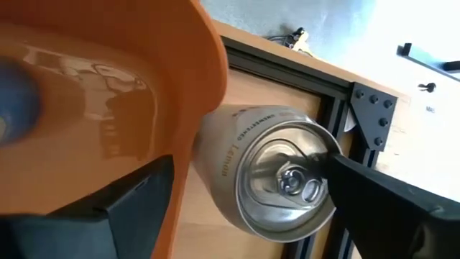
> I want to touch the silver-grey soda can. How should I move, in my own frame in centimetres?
right by 0.4 cm, up by 1.4 cm, back by 0.6 cm
